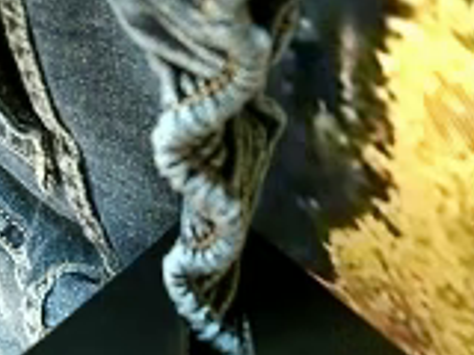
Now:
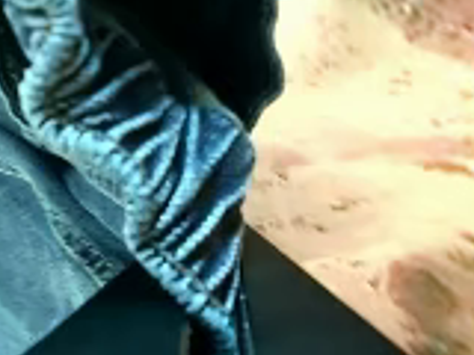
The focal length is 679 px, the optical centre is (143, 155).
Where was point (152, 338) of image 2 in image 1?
on the gripper
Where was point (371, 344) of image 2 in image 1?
on the gripper
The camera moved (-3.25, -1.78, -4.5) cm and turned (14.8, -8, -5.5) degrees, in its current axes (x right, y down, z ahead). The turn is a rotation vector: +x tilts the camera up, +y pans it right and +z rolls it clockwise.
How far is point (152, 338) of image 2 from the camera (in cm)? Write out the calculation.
Same point in image 1: it moves with the camera, so can't triangulate
Estimated depth ≈ 10.5 cm
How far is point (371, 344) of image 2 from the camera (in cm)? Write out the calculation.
Same point in image 1: it moves with the camera, so can't triangulate
Estimated depth ≈ 10.4 cm
